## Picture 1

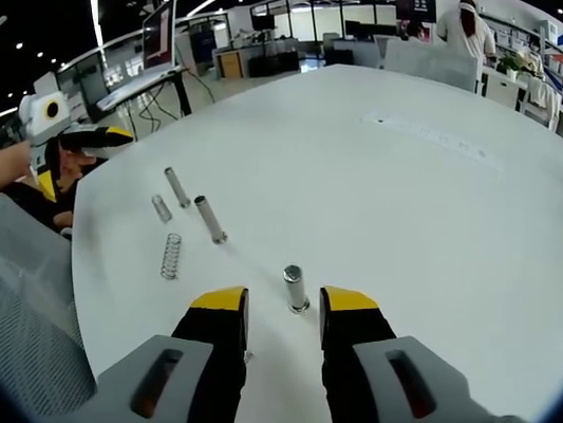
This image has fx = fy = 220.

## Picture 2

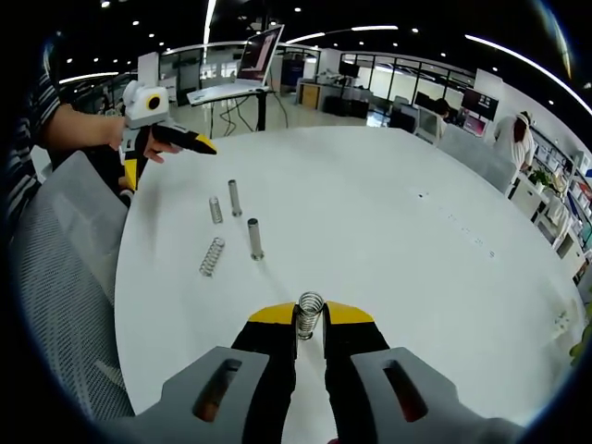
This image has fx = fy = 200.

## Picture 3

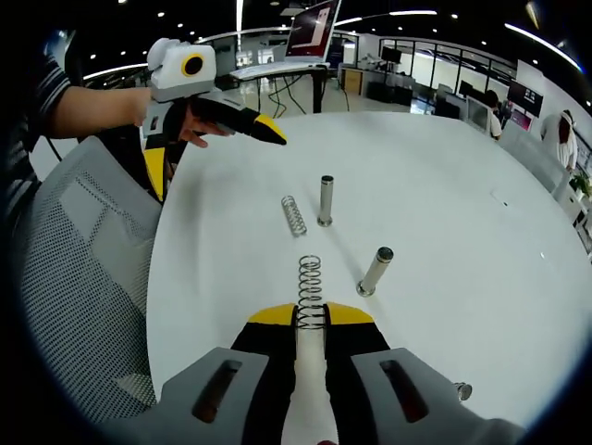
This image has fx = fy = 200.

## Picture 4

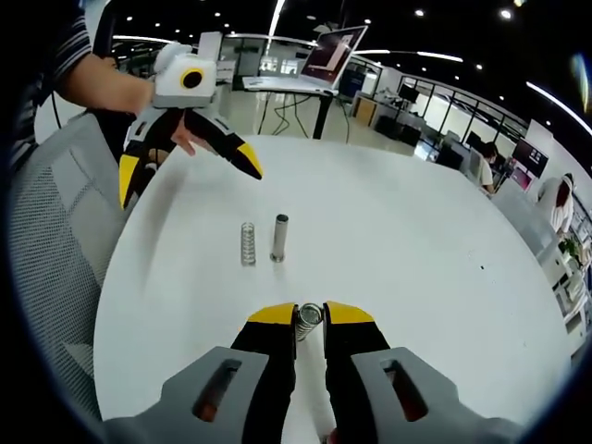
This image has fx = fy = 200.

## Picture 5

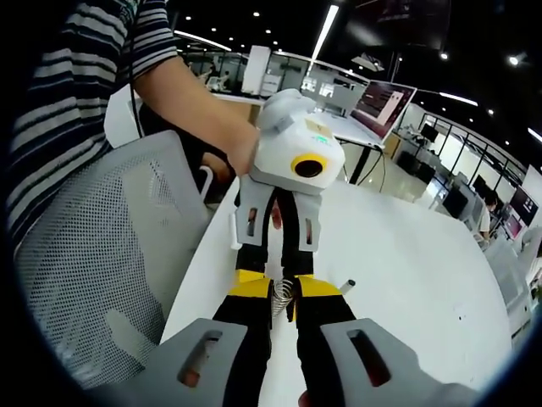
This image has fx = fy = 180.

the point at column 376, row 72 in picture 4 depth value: 4.33m
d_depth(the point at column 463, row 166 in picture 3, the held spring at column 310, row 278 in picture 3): 0.16m
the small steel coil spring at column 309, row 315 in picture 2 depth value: 0.12m
